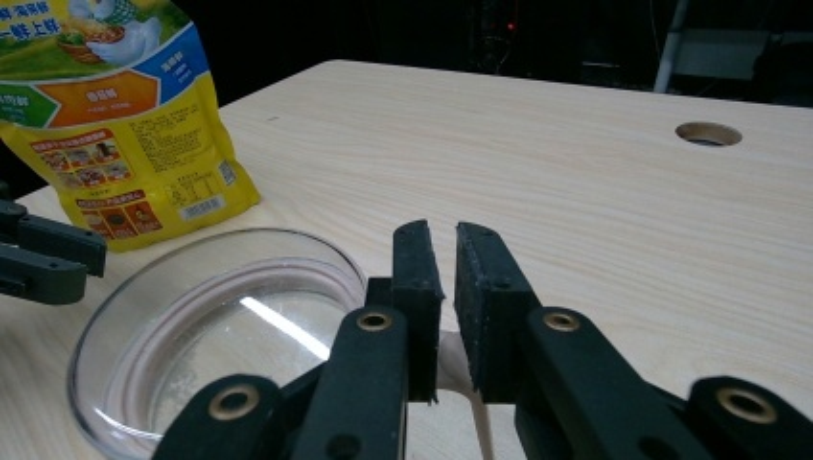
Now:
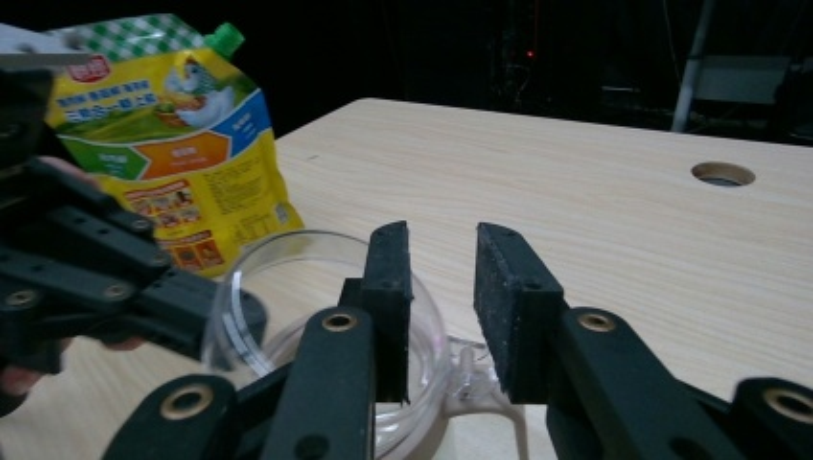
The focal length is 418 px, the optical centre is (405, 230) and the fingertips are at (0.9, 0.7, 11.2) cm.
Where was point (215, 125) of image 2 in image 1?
[138, 63]
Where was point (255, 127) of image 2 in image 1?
[190, 69]
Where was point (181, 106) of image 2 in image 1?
[92, 37]
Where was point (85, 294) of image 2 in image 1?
out of view
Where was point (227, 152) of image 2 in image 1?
[156, 97]
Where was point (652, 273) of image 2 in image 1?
[635, 235]
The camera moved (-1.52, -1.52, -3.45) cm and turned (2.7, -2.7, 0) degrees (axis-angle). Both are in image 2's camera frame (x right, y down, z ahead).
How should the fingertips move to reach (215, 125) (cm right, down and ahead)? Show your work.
Match in image 1: (138, 63)
Lens distortion: small
Corrected for the turn = (138, 63) rotated by (-2.7, 2.7, 0) degrees = (169, 90)
Disparity in x = 169 - 215 = -46 px
Pixels from centre = 169 - 405 = -236 px
Depth = (focal length * move right - pixels from centre * move ahead) / disparity = (418 * (-1.52) - (-236) * (-3.45)) / (-46) = (-635.36 - 814.2) / (-46) = -1449.56 / (-46) = 31.5 cm
Right of the camera = (x - centre x) * depth / focal length = (215 - 405) * 31.5 / 418 = -14.3 cm
Down from the camera = (y - centre y) * depth / focal length = (125 - 230) * 31.5 / 418 = -7.9 cm
From the fingertips = (right, down, depth) - fingertips = (-14.3, -7.9, 31.5) - (0.9, 0.7, 11.2) = (-15.2, -8.6, 20.3) cm
Would the fingertips close on that exact spot? no
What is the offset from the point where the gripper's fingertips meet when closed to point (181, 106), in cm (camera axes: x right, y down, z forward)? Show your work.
Match in image 1: (92, 37)
Lens distortion: small
Corrected for the turn = (92, 37) rotated by (-2.7, 2.7, 0) degrees = (127, 66)
Disparity in x = 127 - 181 = -54 px
Pixels from centre = 127 - 405 = -278 px
Depth = (focal length * move right - pixels from centre * move ahead) / disparity = (418 * (-1.52) - (-278) * (-3.45)) / (-54) = (-635.36 - 959.1) / (-54) = -1594.46 / (-54) = 29.5 cm
Right of the camera ~ -16.0 cm
Down from the camera ~ -8.8 cm
From the fingertips = (right, down, depth) - fingertips = (-16.0, -8.8, 29.5) - (0.9, 0.7, 11.2) = (-16.9, -9.5, 18.3) cm
Would the fingertips close on that exact spot? no
